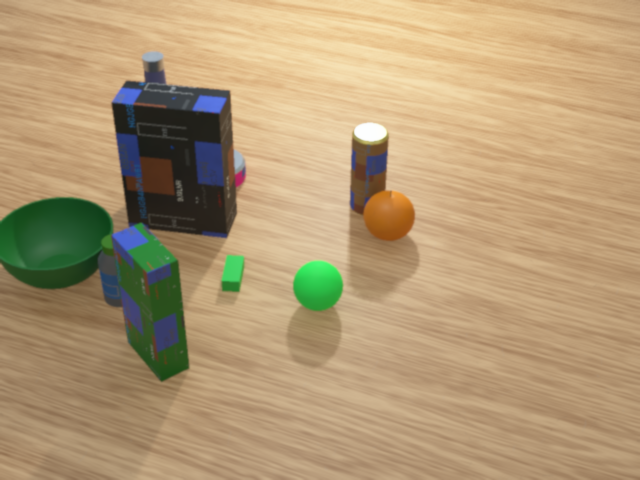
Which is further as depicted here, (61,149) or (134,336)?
(61,149)

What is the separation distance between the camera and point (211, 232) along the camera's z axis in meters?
1.43

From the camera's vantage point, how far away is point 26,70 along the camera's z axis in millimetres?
1822

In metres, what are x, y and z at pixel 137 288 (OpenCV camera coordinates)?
(-0.212, 0.056, 1.149)

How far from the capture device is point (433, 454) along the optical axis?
112.7cm

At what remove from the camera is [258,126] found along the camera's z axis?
5.499 feet

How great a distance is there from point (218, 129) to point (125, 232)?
0.23 m

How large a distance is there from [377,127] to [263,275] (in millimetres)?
271

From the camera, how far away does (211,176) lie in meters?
1.37

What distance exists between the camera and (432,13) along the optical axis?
2.02 metres

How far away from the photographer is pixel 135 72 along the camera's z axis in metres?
1.82

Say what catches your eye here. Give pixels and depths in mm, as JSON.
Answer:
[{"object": "block", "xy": [233, 273], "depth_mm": 1345}, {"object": "box", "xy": [151, 300], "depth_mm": 1128}]

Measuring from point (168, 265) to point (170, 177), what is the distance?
294 mm

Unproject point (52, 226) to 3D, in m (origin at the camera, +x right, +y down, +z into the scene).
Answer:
(-0.381, -0.019, 1.406)

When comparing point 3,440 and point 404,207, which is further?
point 404,207

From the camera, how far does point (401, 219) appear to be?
4.566 feet

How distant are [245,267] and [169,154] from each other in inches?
7.43
